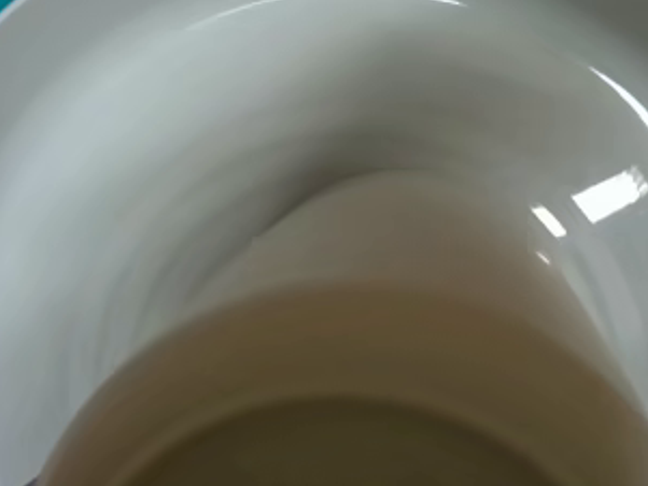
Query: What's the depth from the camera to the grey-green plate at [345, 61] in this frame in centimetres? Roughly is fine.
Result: Approximately 13 centimeters
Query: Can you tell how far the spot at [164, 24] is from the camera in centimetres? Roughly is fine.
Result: Approximately 13 centimeters
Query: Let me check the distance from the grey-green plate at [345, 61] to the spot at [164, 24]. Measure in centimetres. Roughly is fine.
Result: Approximately 3 centimeters
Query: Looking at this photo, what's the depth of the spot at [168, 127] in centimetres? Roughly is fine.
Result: Approximately 14 centimeters
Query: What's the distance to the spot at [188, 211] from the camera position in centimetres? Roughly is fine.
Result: Approximately 14 centimeters
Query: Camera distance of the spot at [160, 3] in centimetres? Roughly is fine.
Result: Approximately 13 centimeters
